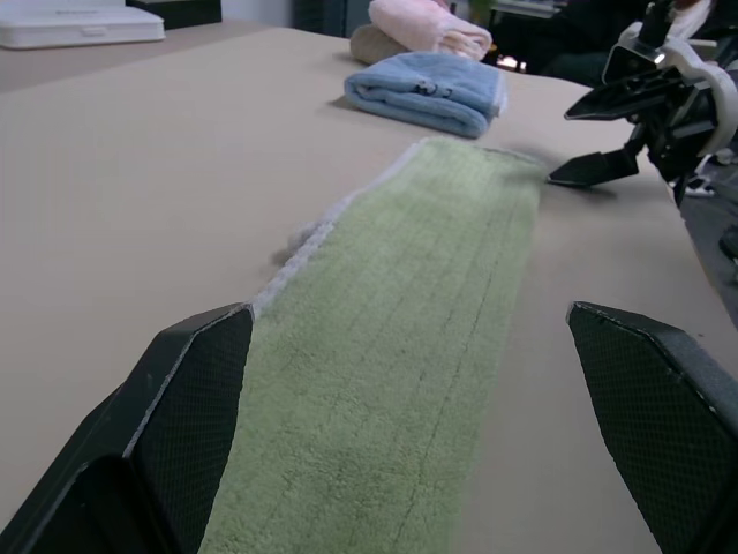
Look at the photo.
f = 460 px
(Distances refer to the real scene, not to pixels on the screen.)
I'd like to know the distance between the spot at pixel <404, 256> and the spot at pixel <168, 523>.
Roughly 19.7 centimeters.

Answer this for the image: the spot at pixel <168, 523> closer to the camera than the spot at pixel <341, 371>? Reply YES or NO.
YES.

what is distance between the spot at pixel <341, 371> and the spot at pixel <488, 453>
Roughly 6.1 centimeters.

